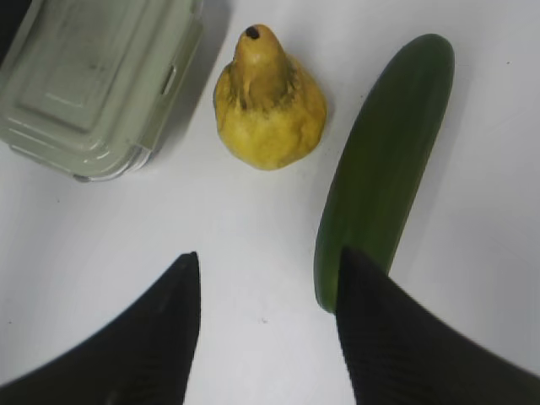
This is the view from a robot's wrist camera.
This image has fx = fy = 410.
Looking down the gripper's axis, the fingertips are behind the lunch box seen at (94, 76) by 15.9 cm.
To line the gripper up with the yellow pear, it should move 0.4 cm right and 1.7 cm up.
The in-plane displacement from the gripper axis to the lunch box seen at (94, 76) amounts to 10.1 cm left and 3.0 cm up.
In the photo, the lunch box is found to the left of the gripper.
